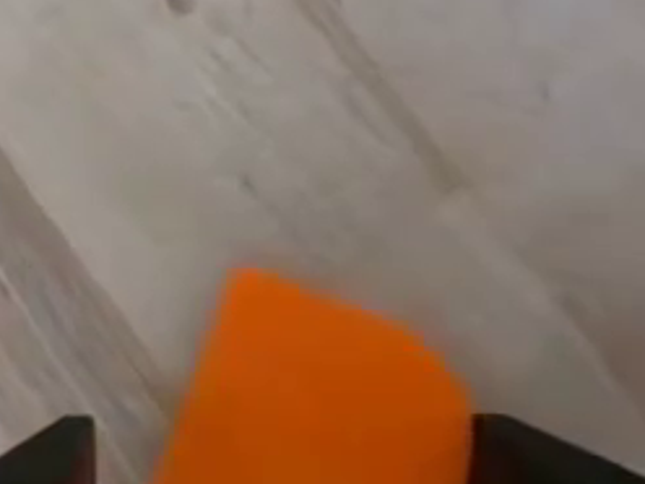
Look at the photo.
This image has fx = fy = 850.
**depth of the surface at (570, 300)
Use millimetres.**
104 millimetres.

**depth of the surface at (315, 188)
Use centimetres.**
10.6 centimetres.

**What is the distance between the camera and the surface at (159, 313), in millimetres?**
109 millimetres or so.

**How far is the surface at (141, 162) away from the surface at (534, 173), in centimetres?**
Just about 4.8 centimetres.

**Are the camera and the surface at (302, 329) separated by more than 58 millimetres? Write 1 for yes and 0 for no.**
1

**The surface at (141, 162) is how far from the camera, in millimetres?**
It's 108 millimetres away.

